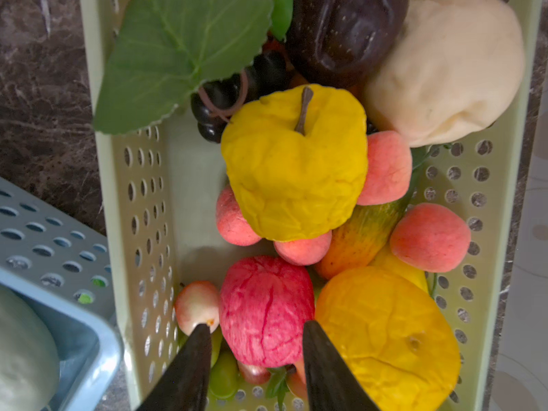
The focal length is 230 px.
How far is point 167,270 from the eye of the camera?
0.151 m

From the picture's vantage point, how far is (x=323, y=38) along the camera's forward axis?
0.341ft

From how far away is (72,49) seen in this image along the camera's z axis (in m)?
0.141

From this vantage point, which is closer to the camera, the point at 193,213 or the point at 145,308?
the point at 145,308

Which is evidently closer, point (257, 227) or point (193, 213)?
point (257, 227)

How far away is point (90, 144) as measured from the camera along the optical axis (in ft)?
0.495

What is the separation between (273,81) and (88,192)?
0.146 meters

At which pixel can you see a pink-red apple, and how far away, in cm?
(265, 310), 13.5 cm

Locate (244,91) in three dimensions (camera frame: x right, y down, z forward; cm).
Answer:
(-1.3, -4.8, 10.2)

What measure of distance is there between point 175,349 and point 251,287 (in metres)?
0.077

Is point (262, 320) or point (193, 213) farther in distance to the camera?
point (193, 213)

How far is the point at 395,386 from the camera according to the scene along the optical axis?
0.105 metres

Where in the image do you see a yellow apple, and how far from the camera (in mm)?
(295,163), 93 mm

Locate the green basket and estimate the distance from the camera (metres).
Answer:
[149, 213], 0.124 metres

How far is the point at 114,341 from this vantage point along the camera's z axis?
96 millimetres

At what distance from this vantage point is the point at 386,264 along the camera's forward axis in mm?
170

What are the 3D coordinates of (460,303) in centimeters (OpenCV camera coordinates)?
(12.0, 6.0, 15.8)

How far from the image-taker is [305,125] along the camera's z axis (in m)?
0.099

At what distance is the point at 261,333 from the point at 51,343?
0.497 ft

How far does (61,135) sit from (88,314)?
4.84 inches
